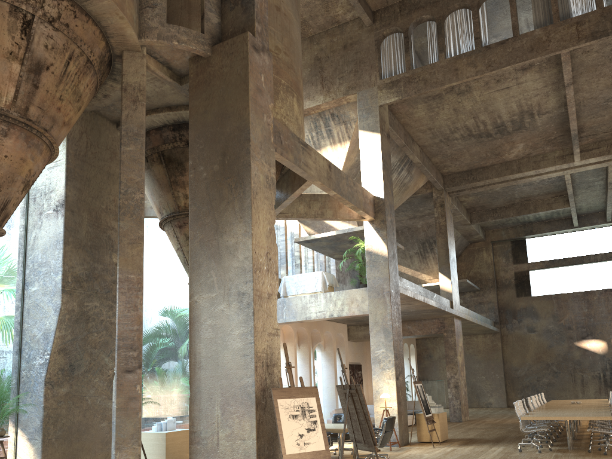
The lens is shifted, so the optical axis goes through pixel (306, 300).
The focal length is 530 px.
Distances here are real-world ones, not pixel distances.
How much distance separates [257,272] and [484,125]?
493 inches

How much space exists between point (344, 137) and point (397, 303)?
5339 millimetres

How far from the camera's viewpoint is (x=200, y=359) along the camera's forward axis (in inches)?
278

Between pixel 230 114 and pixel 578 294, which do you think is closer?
pixel 230 114

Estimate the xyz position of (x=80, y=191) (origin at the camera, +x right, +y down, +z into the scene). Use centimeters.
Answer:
(-379, -184, 885)

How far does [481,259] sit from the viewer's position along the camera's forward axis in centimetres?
2830

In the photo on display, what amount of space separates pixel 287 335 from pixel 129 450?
1084 cm

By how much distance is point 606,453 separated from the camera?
10.2 meters

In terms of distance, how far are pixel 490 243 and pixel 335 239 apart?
1433cm

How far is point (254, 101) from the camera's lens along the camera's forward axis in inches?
287

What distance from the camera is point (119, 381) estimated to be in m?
6.73

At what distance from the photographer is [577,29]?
11.7 metres

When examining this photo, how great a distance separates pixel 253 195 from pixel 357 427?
393cm

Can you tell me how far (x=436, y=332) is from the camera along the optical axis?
19.8 metres

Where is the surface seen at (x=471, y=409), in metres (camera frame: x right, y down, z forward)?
(8.46, 5.54, 26.80)

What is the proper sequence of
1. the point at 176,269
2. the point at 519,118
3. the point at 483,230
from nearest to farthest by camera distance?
the point at 519,118
the point at 483,230
the point at 176,269

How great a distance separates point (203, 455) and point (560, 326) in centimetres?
2407

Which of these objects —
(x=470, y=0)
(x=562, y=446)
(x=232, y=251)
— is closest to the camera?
(x=232, y=251)

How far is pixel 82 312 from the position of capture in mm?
8630

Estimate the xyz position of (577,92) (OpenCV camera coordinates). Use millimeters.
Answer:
(7603, -5827, 14701)

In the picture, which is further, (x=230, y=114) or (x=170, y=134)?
(x=170, y=134)

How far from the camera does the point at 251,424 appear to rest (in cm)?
654

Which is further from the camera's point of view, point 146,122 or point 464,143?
point 464,143
